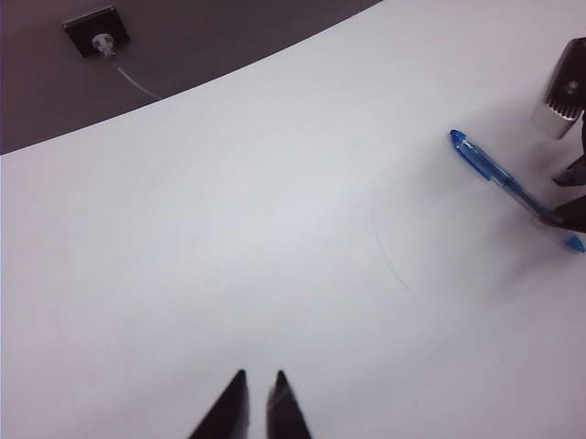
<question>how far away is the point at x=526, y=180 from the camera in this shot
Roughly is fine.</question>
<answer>14 in.</answer>
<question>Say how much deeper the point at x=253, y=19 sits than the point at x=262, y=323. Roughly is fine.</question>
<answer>19 in.</answer>
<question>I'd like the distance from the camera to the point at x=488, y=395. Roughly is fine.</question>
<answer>13 in.</answer>
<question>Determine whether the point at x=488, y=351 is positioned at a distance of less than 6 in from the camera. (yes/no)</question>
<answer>No.</answer>
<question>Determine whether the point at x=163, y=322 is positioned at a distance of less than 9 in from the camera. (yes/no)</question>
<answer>No.</answer>
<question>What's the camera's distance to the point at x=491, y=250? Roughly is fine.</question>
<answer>14 in.</answer>
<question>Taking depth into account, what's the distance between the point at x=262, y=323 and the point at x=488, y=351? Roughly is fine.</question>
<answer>7 in.</answer>
